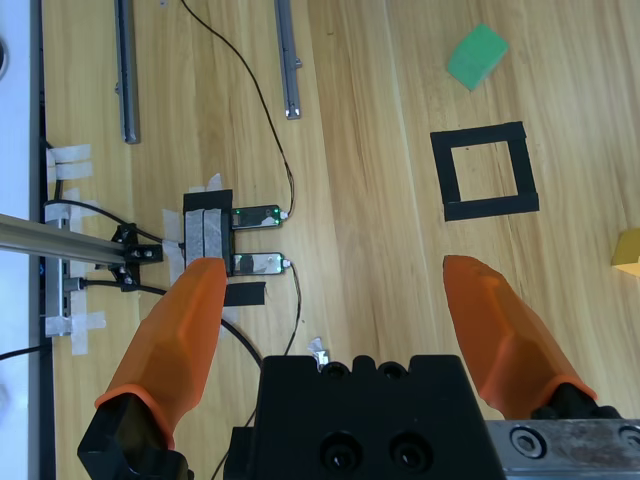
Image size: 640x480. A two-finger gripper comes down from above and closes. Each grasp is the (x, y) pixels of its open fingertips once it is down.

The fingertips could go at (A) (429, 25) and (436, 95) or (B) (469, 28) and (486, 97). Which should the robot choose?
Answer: B

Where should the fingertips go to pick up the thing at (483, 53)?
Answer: [[452, 46], [496, 82]]

